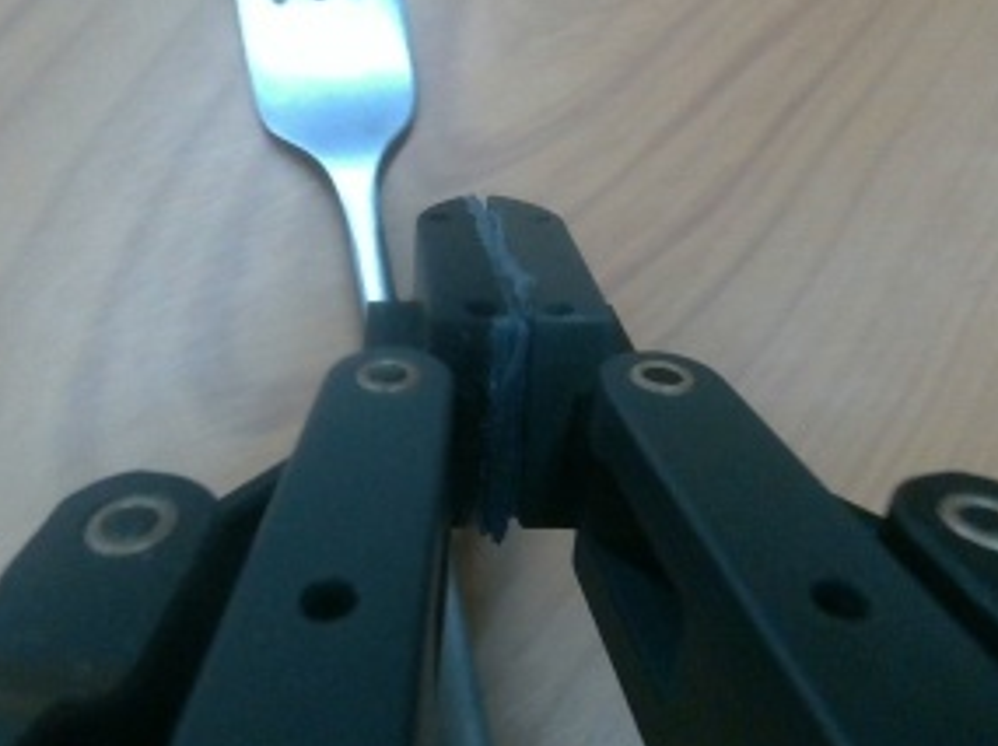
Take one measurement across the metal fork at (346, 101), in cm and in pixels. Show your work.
Actual span ≈ 2.2 cm
Edge pixels: (261, 114), (414, 92)
Apparent span = √((414 − 261)² + (114 − 92)²) = 155 px
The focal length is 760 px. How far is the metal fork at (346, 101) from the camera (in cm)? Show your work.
Depth = focal length × actual span ÷ apparent span = 760 × 2.2 ÷ 155 = 10.8 cm
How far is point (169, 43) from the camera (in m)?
0.109
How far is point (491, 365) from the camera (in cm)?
8.3
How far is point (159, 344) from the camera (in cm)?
10.5
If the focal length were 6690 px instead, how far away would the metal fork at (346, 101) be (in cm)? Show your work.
Depth = focal length × actual span ÷ apparent span = 6690 × 2.2 ÷ 155 = 95.0 cm
